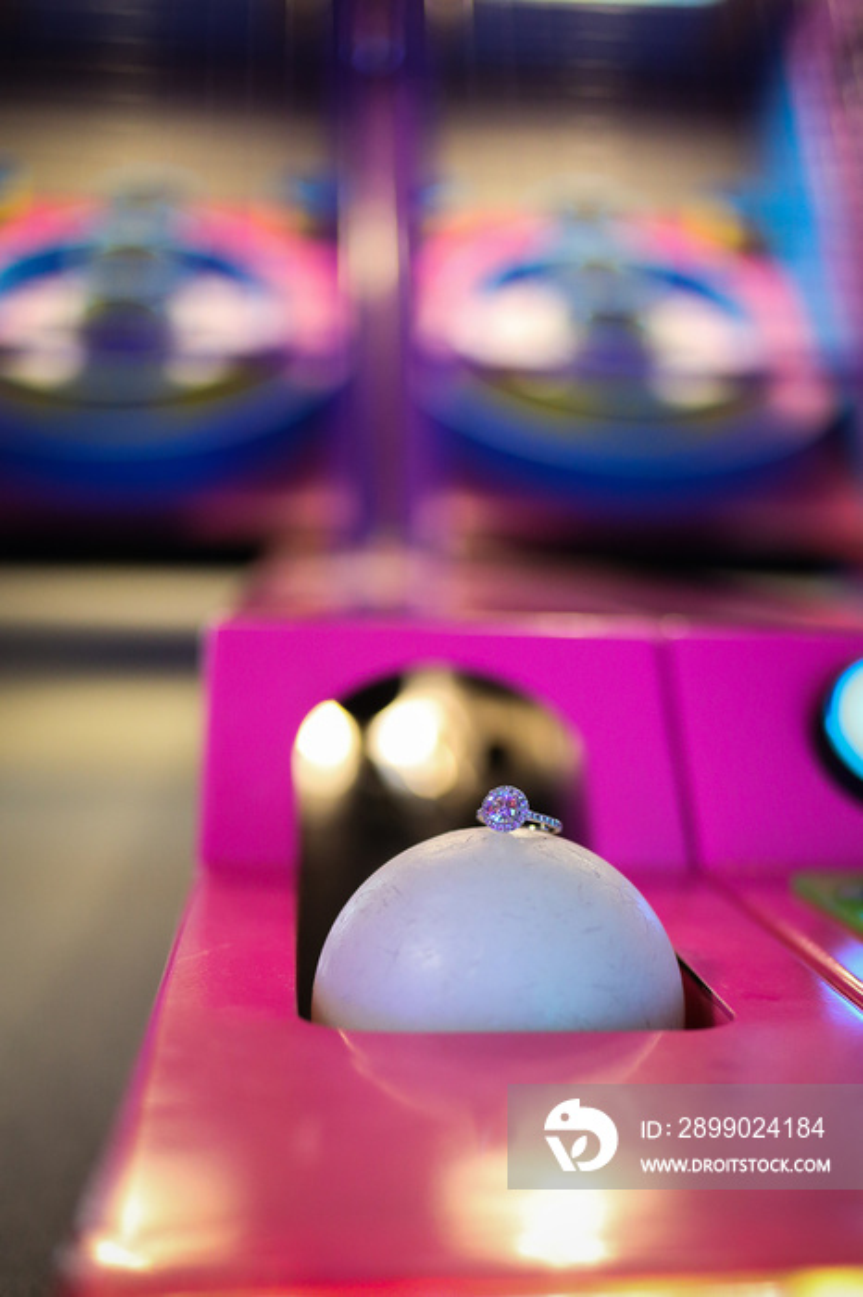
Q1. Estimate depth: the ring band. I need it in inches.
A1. 15.7 inches

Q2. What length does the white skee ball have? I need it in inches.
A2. 2.9 inches

